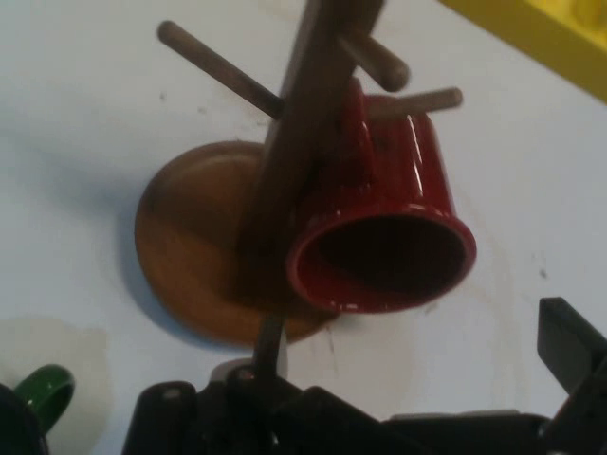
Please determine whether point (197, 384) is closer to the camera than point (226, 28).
Yes
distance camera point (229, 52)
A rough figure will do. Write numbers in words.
Forty-seven centimetres
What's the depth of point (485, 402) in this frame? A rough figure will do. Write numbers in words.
Thirty-seven centimetres
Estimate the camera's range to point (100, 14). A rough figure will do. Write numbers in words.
Forty-five centimetres
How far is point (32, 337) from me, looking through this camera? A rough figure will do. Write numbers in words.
Thirty-two centimetres
